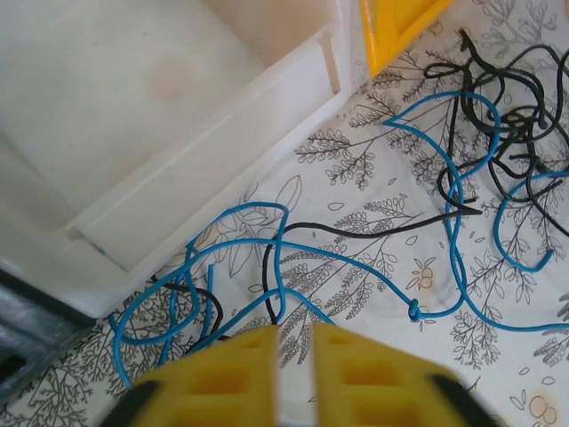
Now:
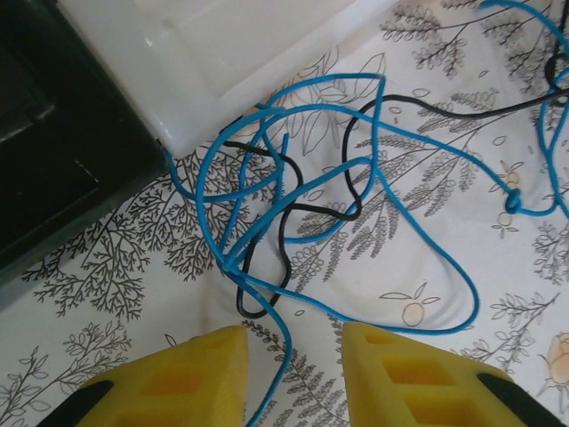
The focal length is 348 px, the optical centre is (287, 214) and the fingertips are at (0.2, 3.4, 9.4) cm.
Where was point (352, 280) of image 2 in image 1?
[282, 388]
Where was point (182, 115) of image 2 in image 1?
[99, 292]
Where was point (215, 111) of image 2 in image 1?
[127, 282]
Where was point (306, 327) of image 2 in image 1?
out of view
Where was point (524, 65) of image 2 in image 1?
[429, 169]
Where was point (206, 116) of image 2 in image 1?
[120, 287]
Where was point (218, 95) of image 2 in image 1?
[128, 269]
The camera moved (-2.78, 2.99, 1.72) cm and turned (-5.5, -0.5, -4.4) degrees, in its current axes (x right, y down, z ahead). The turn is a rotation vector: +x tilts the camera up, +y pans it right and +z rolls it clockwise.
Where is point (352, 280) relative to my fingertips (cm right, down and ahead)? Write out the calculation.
Same point in image 1: (282, 388)
Lens distortion: small
With the camera's turn undone = (282, 388) rotated by (5.5, 0.5, 4.4) degrees = (274, 347)
Shift in x = 274 - 352 = -78 px
Pixels from centre = 274 - 287 = -13 px
Depth = (focal length × move right - pixels from centre × move ahead) / shift = (348 × (-2.78) - (-13) × 1.72) / (-78) = (-967.44 - (-22.36)) / (-78) = -945.08 / (-78) = 12.1 cm
Right of the camera = (x - centre x) × depth / focal length = (352 - 287) × 12.1 / 348 = 2.3 cm
Down from the camera = (y - centre y) × depth / focal length = (280 - 214) × 12.1 / 348 = 2.3 cm
Offset = (right, down, depth) - fingertips = (2.3, 2.3, 12.1) - (0.2, 3.4, 9.4) = (2.1, -1.1, 2.7) cm
Would the fingertips close on that exact spot? no
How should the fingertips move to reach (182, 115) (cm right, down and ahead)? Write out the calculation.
Same point in image 1: (99, 292)
Lens distortion: small
With the camera's turn undone = (99, 292) rotated by (5.5, 0.5, 4.4) degrees = (102, 243)
Shift in y = 243 - 115 = 128 px
Pixels from centre = 243 - 214 = 29 px
Depth = (focal length × move down - pixels from centre × move ahead) / shift = (348 × 2.99 - 29 × 1.72) / 128 = (1040.52 - 49.88) / 128 = 990.64 / 128 = 7.7 cm
Right of the camera = (x - centre x) × depth / focal length = (182 - 287) × 7.7 / 348 = -2.3 cm
Down from the camera = (y - centre y) × depth / focal length = (115 - 214) × 7.7 / 348 = -2.2 cm
Offset = (right, down, depth) - fingertips = (-2.3, -2.2, 7.7) - (0.2, 3.4, 9.4) = (-2.5, -5.6, -1.7) cm
Would the fingertips close on that exact spot? no
